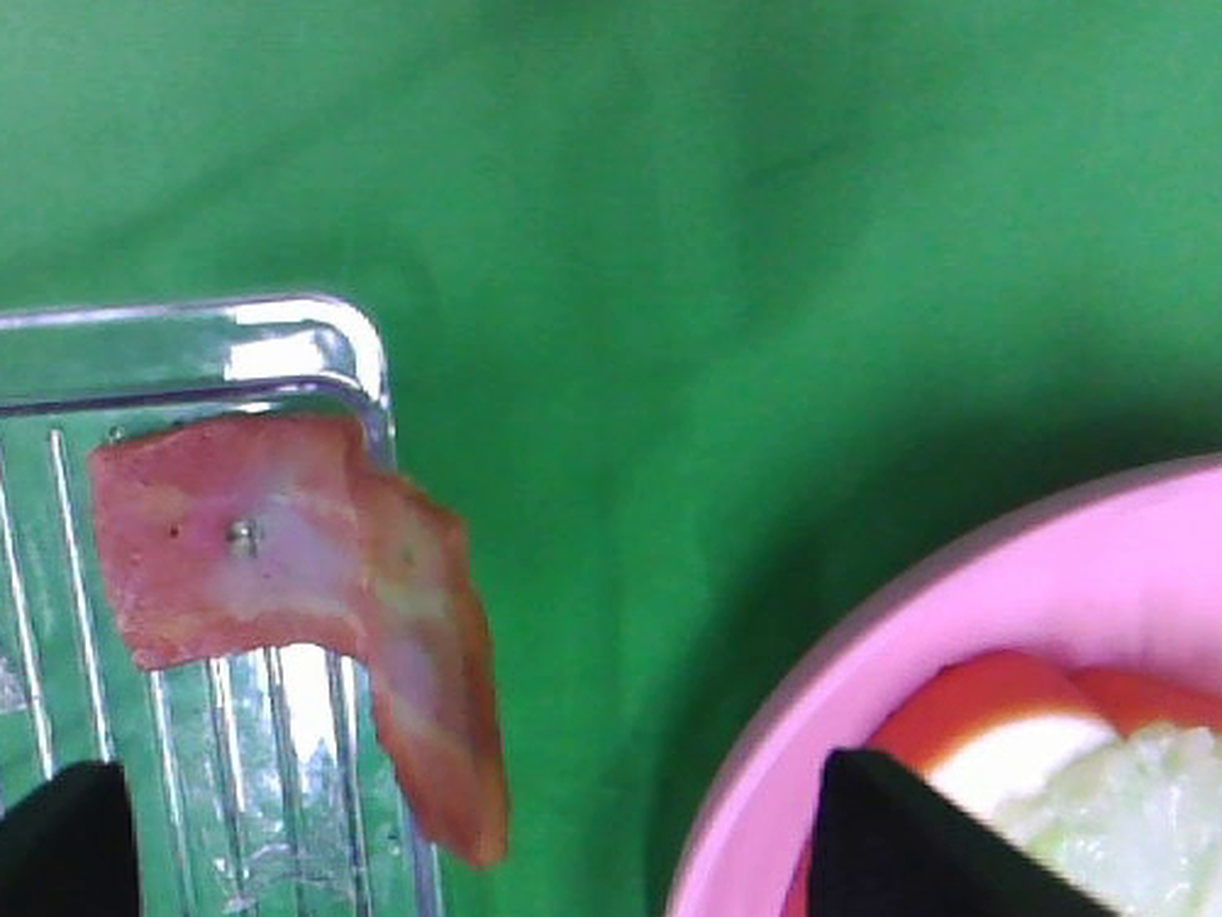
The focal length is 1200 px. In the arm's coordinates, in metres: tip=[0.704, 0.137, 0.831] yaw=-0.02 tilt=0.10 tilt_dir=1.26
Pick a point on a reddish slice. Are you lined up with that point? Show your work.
Reddish slice: at (250, 530)
Going straight down, the gripper lands at: (465, 783)
Error right in the picture ≈ -0.035 m
Error up in the picture ≈ 0.004 m
Picture right, in the arm's axes = (cos(yaw), sin(yaw)) = (cos(-0.02), sin(-0.02)) = (1.000, -0.020)
Picture up, in the arm's axes = (-sin(yaw), cos(yaw)) = (0.020, 1.000)
Move = error right * picture right + error up * picture up = -0.035 * (1.000, -0.020) + 0.004 * (0.020, 1.000) = (-0.035, 0.005) m
Goal = tip + move = (0.704, 0.137) + (-0.035, 0.005) = (0.669, 0.142) m
Length of the move = sqrt((-0.035)^2 + 0.005^2) = 0.035 m
Lined up (within 0.02 m)? 0.035 >= 0.02, so no
